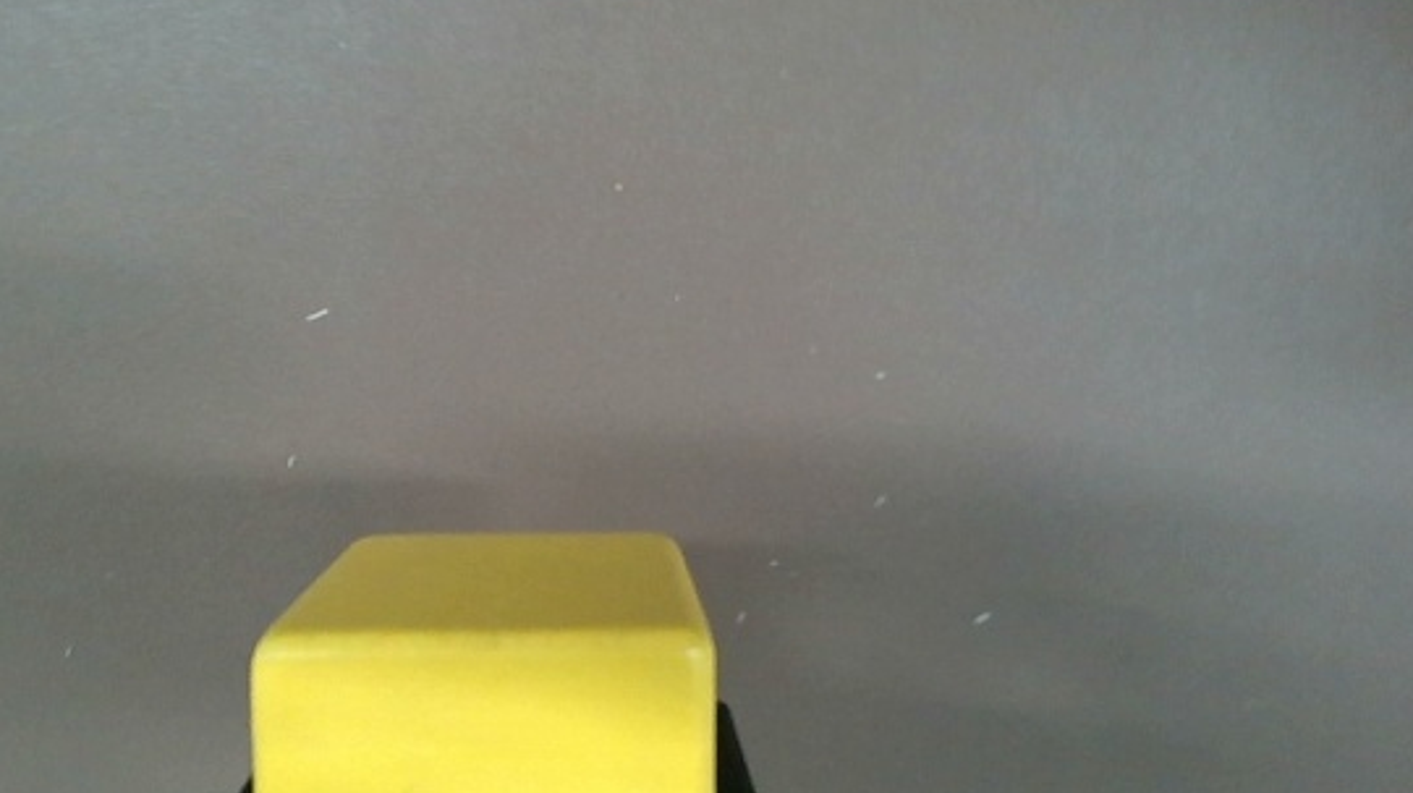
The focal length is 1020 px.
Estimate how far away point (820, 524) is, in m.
0.217
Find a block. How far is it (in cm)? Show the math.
Position in the image: (485, 723)
Endpoints: (255, 773), (713, 773)
Span in pixels = 713 − 255 = 458 px
Real span ≈ 5.0 cm
Depth = focal length × real span / span in pixels = 1020 × 5.0 / 458 = 11.1 cm
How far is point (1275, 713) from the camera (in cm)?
22.4
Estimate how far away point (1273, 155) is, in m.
0.205
